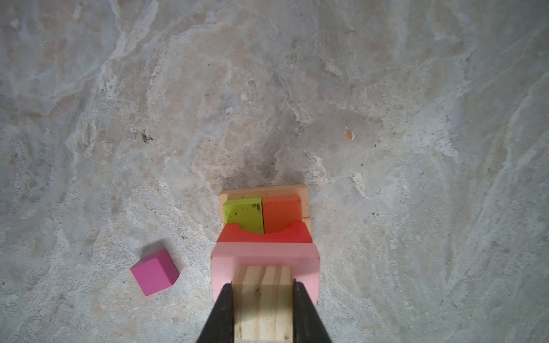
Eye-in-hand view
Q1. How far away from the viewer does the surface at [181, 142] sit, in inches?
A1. 7 inches, roughly.

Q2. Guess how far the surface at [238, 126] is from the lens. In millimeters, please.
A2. The depth is 165 millimeters.

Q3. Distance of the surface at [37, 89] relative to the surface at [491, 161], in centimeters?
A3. ~39 centimeters

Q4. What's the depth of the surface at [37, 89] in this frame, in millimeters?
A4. Its depth is about 165 millimeters.

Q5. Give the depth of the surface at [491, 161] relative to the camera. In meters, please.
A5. Approximately 0.16 meters.

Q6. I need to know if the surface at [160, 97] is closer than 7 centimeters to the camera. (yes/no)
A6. No

